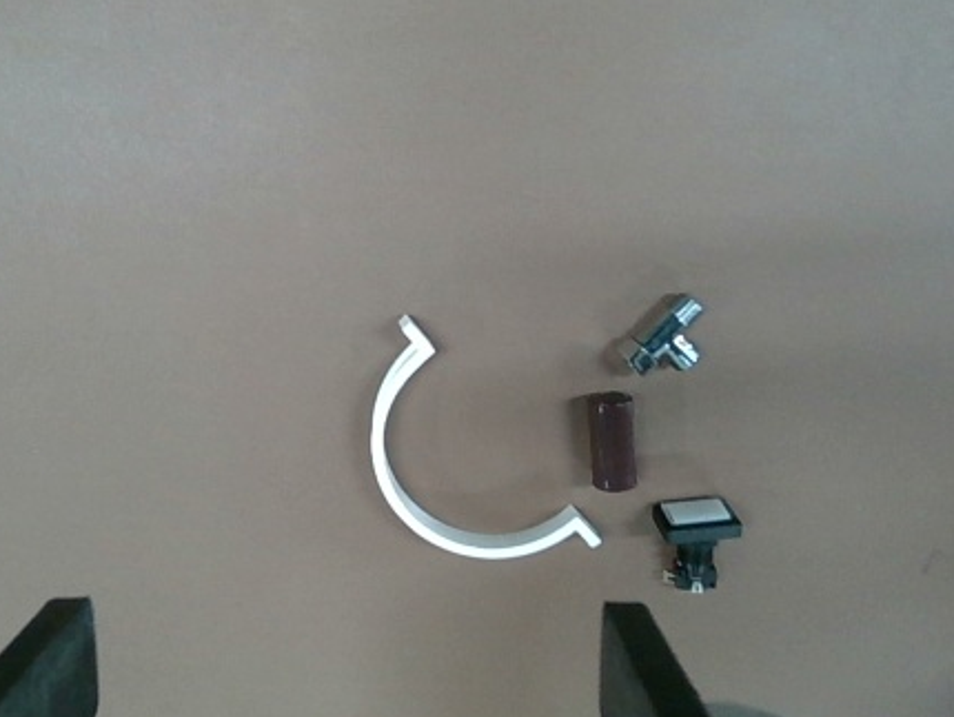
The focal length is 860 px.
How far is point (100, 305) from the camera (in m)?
0.564
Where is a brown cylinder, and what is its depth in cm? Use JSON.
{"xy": [609, 409], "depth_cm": 55.4}
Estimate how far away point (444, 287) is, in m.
0.564
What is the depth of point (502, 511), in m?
0.592
